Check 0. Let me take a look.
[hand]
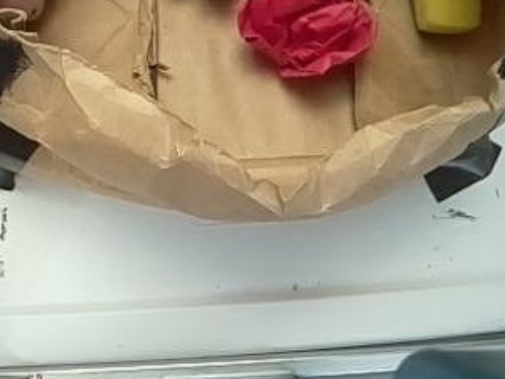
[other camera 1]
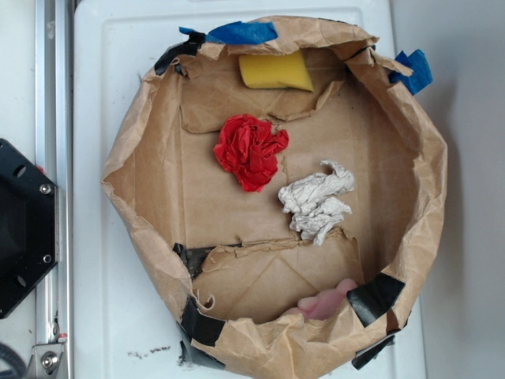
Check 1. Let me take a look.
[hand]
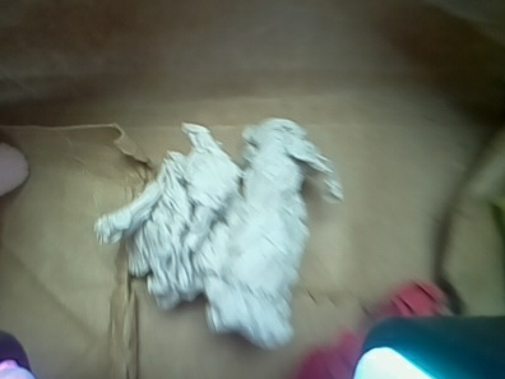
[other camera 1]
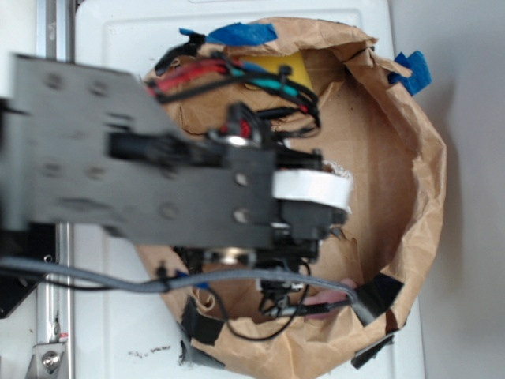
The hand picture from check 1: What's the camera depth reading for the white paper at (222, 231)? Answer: As far as I can tell, the white paper at (222, 231) is 11.3 centimetres from the camera.
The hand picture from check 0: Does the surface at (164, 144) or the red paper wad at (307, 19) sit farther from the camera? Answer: Seen from the camera, of the surface at (164, 144) and the red paper wad at (307, 19) the further one is the red paper wad at (307, 19).
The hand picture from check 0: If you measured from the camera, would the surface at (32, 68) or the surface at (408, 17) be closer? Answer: Comparing the surface at (32, 68) with the surface at (408, 17), the nearer to the camera is the surface at (32, 68).
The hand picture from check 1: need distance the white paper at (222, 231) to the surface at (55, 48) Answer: Between the white paper at (222, 231) and the surface at (55, 48), the distance is 8.2 centimetres.
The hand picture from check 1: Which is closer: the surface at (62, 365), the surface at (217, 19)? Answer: In the comparison between the surface at (62, 365) and the surface at (217, 19), the closer to the camera is the surface at (62, 365).
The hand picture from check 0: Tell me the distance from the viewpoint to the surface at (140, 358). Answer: Seen from the camera, the surface at (140, 358) lies at a depth of 27.3 centimetres.
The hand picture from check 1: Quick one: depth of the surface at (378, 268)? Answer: The distance from the camera to the surface at (378, 268) comes out to 15.3 centimetres.
